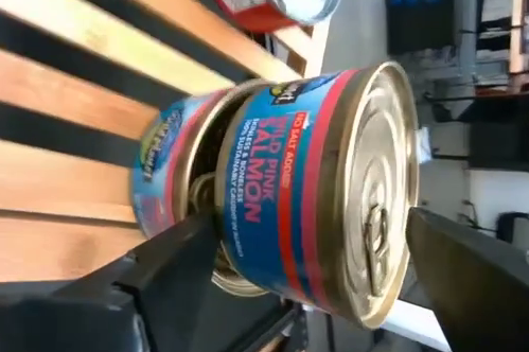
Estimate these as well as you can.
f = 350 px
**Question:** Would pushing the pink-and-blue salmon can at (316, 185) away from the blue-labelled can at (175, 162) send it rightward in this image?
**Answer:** yes

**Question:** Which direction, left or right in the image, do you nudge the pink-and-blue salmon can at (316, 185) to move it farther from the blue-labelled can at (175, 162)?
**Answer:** right

